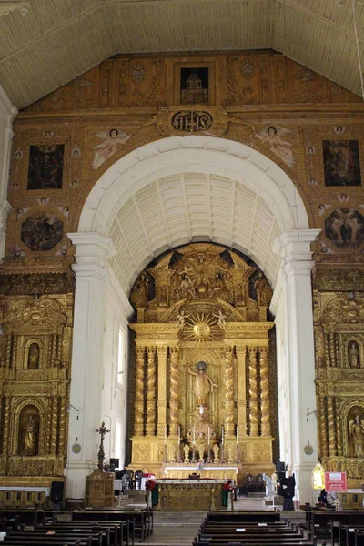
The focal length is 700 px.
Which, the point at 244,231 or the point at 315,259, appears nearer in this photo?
the point at 315,259

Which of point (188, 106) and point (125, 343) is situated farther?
point (125, 343)

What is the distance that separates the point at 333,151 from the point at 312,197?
1.68 metres

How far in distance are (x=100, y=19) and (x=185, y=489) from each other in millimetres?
13777

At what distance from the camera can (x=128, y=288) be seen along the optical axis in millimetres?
29891

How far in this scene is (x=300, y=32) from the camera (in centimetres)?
2081

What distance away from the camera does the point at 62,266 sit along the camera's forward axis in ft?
69.0

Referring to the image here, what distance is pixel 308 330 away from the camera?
20219 mm

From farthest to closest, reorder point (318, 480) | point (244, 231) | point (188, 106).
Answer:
point (244, 231) → point (188, 106) → point (318, 480)

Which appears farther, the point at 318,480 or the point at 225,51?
the point at 225,51

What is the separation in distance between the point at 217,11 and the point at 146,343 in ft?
46.9

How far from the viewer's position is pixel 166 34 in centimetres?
2191

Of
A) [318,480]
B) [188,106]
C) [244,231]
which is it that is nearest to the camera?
[318,480]

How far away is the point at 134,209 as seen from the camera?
2553 cm

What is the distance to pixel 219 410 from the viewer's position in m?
29.5

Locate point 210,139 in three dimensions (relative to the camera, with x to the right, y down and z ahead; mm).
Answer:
(898, -4177, 22047)

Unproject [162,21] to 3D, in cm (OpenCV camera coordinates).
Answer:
(-59, -763, 2133)

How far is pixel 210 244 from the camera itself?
101 feet

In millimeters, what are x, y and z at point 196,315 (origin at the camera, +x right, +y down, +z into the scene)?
(610, 1829, 30422)

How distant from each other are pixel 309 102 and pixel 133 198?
6.86 metres

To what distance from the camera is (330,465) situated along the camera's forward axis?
19062 millimetres

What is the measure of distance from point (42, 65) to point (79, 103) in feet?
5.85

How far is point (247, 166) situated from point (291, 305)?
15.1ft
